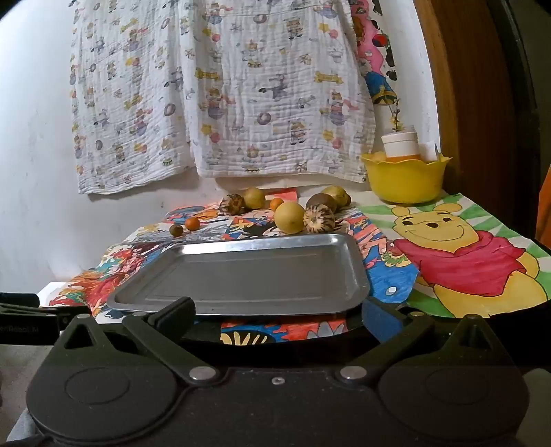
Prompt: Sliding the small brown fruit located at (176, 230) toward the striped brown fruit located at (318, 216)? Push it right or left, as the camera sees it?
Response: Right

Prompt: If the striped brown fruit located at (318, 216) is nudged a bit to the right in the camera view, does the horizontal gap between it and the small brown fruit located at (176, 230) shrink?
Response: No

